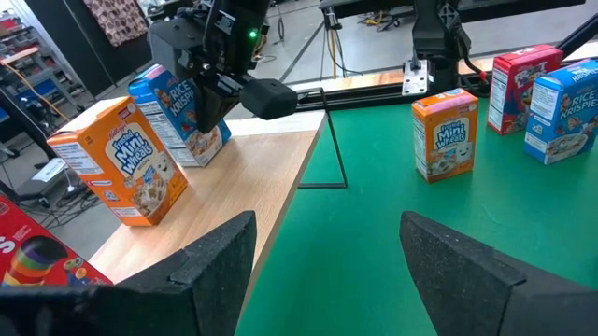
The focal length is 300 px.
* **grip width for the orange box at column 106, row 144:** 3 inches
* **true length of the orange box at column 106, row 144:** 5 inches
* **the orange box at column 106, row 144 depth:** 11 inches
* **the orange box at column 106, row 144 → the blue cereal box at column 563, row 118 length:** 21 inches
